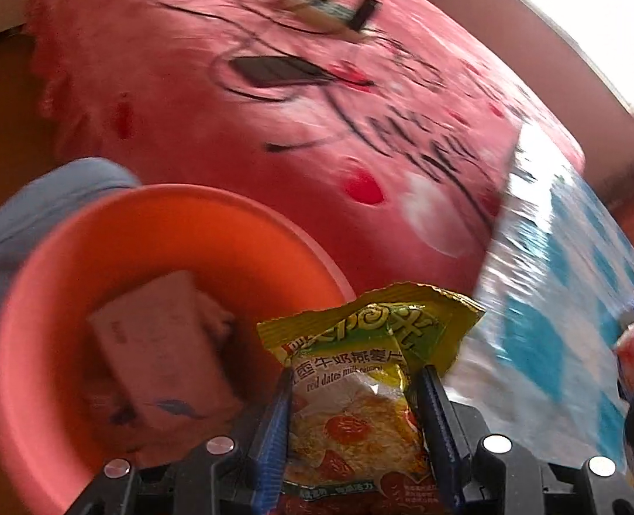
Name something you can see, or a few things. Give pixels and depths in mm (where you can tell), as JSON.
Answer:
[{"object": "pale carton", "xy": [160, 349], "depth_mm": 263}, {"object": "pink bed", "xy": [259, 98], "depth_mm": 346}, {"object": "orange basin", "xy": [43, 326]}, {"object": "yellow-green snack packet", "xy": [365, 420], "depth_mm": 91}]

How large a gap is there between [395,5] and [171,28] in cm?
90.5

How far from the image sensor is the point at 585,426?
0.162 metres

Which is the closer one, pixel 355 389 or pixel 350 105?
pixel 355 389

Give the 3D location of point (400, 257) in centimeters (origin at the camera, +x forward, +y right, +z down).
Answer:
(29.6, 7.0, 0.0)

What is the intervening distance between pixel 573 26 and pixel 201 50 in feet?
9.245

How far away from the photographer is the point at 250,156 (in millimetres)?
312

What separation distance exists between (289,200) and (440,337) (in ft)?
0.687

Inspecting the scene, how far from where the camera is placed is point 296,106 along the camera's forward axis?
0.365 meters

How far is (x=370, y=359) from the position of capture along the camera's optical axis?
10.8cm

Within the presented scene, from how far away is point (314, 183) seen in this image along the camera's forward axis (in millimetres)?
302

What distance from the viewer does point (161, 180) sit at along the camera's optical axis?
0.339 m

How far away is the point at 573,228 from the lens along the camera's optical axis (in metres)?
0.318

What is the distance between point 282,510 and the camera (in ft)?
0.267

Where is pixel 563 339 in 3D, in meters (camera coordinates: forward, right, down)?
(0.196, 0.165, 0.053)

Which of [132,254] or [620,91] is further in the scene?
[620,91]

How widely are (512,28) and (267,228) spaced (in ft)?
9.259

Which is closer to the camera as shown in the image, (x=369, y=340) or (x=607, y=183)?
(x=369, y=340)
